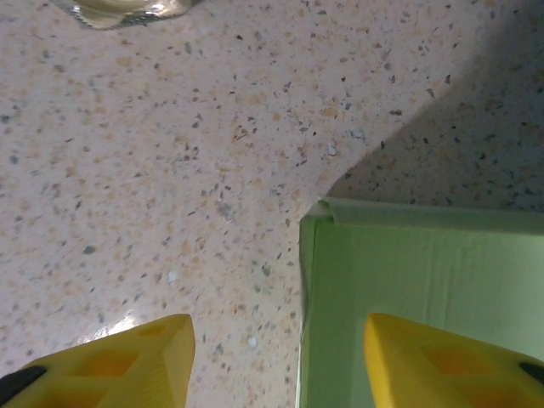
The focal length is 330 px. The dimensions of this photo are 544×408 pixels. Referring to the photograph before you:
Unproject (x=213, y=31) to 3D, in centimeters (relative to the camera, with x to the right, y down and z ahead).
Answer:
(-2.3, -6.7, 12.6)

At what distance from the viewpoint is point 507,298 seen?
0.407 feet

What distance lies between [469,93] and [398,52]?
0.03 meters

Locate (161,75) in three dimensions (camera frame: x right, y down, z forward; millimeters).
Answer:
(-43, -51, 128)

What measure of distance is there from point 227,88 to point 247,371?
0.366 feet

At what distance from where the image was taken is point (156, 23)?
12.7cm

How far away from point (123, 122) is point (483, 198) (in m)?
0.14

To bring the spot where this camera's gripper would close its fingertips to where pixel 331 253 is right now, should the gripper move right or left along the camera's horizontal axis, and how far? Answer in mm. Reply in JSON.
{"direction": "right", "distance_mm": 21}

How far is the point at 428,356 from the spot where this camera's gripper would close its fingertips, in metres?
0.04

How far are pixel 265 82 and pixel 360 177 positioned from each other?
5.1 centimetres

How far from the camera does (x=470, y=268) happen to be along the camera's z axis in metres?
0.12

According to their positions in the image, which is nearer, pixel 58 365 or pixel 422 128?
pixel 58 365

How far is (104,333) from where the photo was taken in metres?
0.14

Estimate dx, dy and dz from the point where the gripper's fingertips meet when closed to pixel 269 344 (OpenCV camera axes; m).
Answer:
(-0.003, 0.020, 0.039)

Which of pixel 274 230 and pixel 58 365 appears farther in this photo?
pixel 274 230

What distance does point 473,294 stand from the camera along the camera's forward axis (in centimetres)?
12.5

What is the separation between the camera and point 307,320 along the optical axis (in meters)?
0.13

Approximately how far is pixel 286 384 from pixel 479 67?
141mm

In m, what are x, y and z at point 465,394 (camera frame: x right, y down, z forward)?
(0.033, 0.032, 0.056)

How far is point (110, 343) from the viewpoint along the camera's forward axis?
0.07 metres

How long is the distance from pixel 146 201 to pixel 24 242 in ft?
0.18

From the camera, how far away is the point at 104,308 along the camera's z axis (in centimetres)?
13.6

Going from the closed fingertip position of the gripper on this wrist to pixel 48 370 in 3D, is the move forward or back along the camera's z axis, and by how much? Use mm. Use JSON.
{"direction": "back", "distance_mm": 30}

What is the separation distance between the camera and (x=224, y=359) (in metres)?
0.13
